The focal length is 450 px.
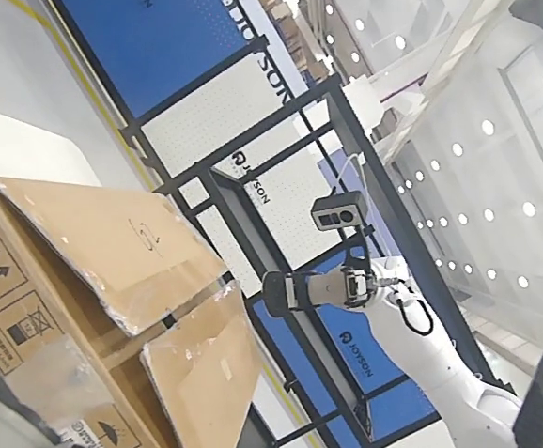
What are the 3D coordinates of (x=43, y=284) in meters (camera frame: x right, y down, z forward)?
(-0.125, 0.033, 0.258)

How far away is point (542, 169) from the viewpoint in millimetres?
5249

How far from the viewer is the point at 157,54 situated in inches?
131.37

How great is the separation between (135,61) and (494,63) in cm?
419.5

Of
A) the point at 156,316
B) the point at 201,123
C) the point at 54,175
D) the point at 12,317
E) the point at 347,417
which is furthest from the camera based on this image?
the point at 201,123

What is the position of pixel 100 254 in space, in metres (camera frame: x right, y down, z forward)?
(-0.108, 0.020, 0.299)

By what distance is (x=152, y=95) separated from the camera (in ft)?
11.03

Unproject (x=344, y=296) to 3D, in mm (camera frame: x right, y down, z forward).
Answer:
(90, 88, 557)

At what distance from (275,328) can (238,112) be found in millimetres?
1487

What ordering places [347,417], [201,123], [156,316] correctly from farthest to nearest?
[201,123] > [347,417] > [156,316]

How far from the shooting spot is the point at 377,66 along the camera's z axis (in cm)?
601.6

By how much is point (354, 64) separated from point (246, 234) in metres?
5.46

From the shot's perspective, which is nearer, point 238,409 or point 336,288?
point 238,409

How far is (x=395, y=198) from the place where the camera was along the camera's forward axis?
99.9 cm

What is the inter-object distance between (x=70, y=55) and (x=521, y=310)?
19.447 ft

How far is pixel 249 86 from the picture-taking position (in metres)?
3.26

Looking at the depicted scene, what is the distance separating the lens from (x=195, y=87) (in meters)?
3.31

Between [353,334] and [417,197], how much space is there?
377.6 cm

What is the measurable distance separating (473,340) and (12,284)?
951 mm

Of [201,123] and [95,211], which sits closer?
[95,211]

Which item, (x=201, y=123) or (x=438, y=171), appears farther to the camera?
(x=438, y=171)

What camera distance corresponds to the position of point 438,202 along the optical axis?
630.3 centimetres

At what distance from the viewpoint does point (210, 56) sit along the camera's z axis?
3277 mm
